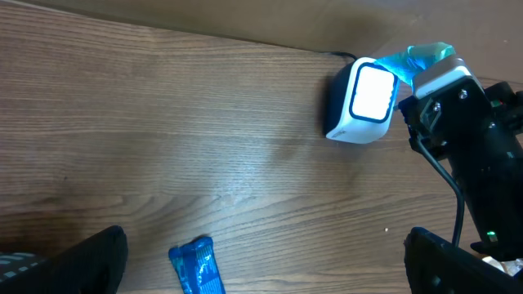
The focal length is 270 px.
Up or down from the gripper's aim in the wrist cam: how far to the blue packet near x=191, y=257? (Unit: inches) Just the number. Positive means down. 8.5
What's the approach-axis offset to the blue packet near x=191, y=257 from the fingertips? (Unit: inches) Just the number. 7.2
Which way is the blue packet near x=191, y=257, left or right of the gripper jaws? left
